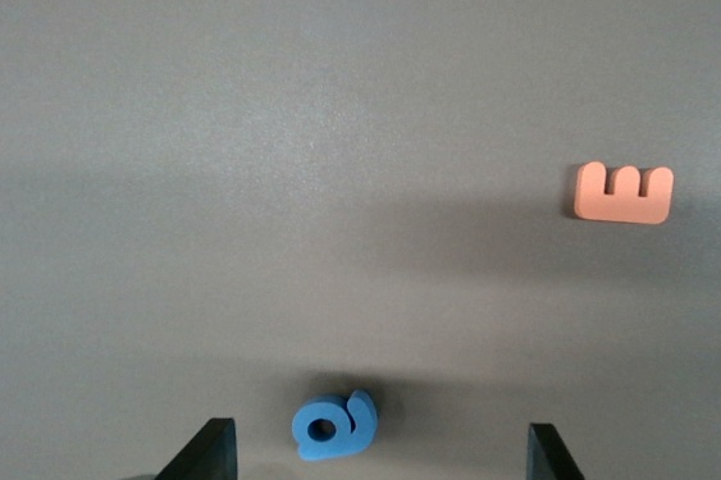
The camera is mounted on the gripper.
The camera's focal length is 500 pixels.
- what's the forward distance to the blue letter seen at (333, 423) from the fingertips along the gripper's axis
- Approximately 1.2 in
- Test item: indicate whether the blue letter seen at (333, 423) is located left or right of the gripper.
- Left
